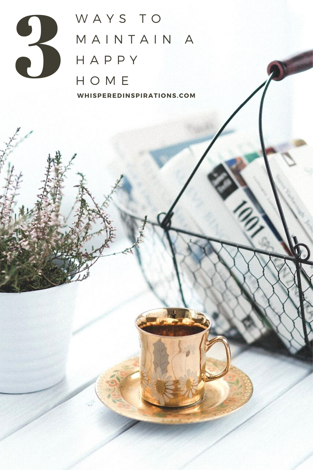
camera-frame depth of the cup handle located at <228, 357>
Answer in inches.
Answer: 24.9
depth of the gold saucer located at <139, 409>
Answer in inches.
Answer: 24.4
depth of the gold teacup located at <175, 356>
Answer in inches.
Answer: 24.0
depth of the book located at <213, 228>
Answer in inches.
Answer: 29.8
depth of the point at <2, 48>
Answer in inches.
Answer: 33.5
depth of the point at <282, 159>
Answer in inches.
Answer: 28.0
